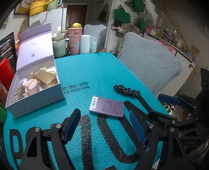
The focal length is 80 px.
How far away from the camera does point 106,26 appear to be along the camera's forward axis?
163.1 cm

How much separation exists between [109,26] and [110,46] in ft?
1.967

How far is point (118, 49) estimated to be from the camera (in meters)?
2.029

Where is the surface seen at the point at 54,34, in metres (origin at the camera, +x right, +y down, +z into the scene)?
(-0.284, -0.308, 0.313)

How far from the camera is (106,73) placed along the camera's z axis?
1.118ft

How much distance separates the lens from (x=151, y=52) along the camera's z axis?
371mm

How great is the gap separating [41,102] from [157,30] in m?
1.882

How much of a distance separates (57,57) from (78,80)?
0.259 meters

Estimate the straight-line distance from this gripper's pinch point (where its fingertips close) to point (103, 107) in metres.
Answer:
0.079

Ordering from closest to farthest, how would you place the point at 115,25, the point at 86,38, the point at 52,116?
the point at 52,116 → the point at 86,38 → the point at 115,25

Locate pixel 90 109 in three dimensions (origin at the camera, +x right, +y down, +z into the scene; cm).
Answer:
(-3.4, 5.3, 19.9)

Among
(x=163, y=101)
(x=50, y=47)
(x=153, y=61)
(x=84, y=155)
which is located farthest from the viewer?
(x=153, y=61)

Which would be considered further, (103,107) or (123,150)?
(103,107)

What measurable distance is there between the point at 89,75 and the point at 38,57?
26.8 cm

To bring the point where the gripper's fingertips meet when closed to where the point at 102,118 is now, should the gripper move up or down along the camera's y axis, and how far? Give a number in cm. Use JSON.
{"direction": "down", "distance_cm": 4.4}

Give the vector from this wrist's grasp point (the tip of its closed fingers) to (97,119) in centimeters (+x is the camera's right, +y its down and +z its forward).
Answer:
(-1.8, 4.5, 6.7)

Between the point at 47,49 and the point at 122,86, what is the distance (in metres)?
0.384

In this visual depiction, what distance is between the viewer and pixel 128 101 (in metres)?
0.255

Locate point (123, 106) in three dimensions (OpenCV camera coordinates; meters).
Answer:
(0.054, 0.051, 0.219)

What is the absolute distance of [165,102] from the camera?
0.479 feet

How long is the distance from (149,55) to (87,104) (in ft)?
1.366

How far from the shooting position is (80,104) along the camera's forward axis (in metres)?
0.220

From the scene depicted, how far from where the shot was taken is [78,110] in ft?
0.358

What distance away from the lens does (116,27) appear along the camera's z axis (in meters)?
1.462

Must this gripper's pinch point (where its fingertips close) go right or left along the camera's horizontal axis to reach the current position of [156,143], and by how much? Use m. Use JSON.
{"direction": "right", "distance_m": 0.045}

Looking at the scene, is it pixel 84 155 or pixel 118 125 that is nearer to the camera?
pixel 84 155

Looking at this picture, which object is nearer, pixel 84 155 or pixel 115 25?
pixel 84 155
